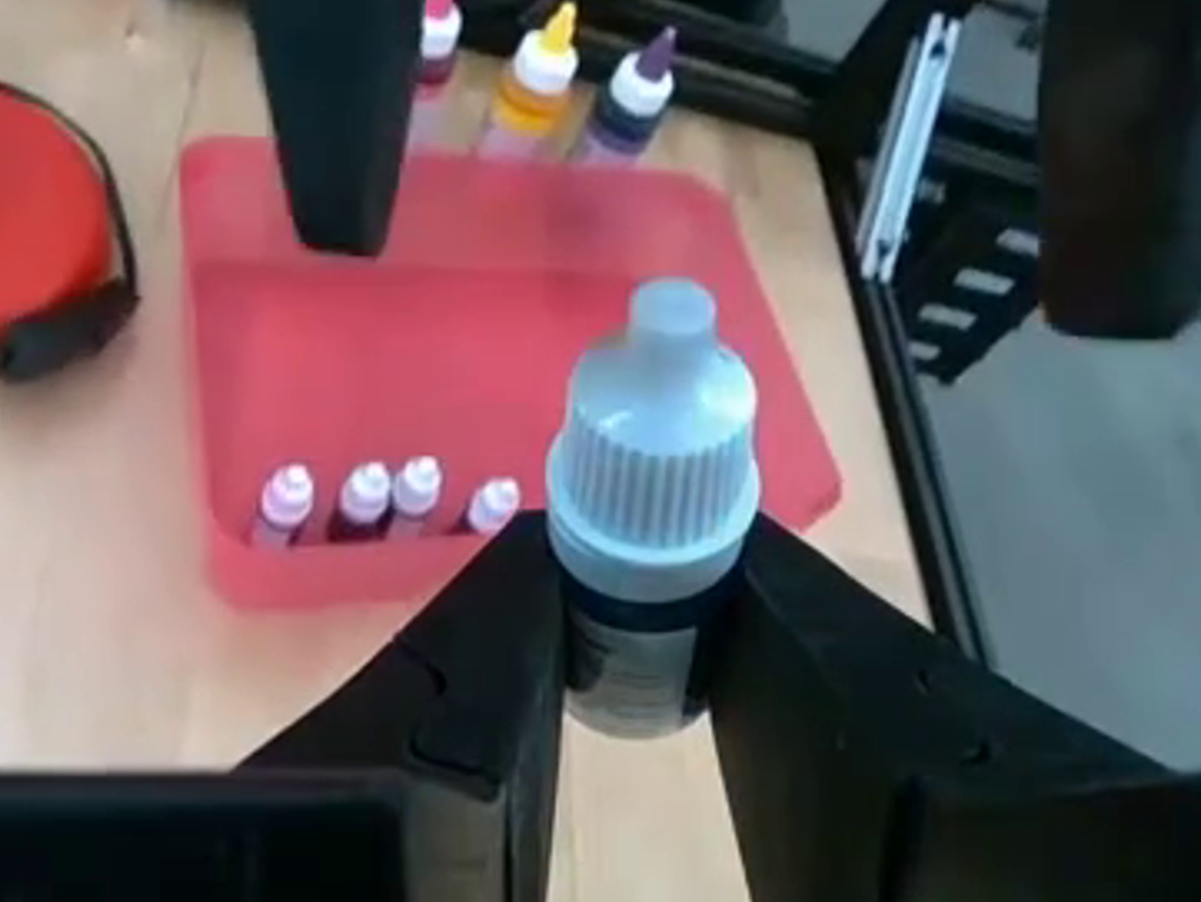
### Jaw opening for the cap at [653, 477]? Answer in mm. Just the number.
16

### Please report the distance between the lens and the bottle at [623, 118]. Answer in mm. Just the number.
514

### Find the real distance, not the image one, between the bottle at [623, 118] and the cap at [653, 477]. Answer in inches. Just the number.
18

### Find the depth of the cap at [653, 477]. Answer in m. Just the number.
0.08

